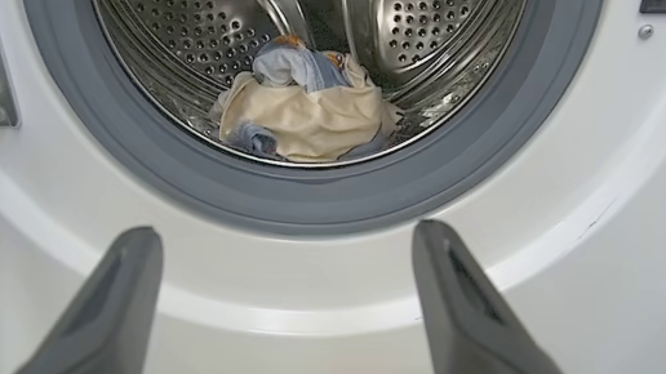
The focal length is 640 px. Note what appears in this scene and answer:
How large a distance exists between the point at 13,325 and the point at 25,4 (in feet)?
0.74

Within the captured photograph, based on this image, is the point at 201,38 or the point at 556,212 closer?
the point at 556,212

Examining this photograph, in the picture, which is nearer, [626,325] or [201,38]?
[626,325]

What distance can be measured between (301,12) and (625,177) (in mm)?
372

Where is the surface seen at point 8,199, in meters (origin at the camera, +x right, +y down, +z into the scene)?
(-0.199, 0.008, 0.375)

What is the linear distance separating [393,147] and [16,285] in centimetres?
26.7

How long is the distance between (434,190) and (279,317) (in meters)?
0.14

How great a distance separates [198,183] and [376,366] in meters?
0.19

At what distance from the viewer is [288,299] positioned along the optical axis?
1.475ft

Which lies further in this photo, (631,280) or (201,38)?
(201,38)

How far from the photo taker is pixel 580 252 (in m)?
0.42

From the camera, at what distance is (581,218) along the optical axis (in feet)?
1.36

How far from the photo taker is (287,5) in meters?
0.64

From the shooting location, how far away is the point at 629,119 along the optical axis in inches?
15.21

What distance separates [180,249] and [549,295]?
250mm

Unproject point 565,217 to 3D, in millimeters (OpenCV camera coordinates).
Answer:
(151, 20, 420)

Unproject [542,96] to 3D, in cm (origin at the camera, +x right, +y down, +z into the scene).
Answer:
(12.3, -5.4, 37.2)

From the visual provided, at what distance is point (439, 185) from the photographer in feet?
1.33

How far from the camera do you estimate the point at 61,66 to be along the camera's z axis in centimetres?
33.9

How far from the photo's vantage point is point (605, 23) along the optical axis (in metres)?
0.35

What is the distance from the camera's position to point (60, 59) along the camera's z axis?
33.6cm
